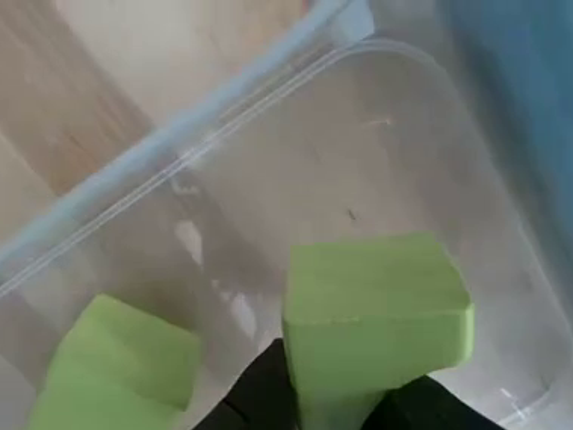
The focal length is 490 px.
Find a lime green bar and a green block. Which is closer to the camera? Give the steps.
Lime green bar: pixel (378, 311), depth ≈ 7.7 cm
Green block: pixel (117, 392), depth ≈ 10.0 cm
Depths: 7.7 < 10.0
Closer to the camera: lime green bar
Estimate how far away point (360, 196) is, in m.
0.123
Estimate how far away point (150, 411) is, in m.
0.102
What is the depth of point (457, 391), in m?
0.147
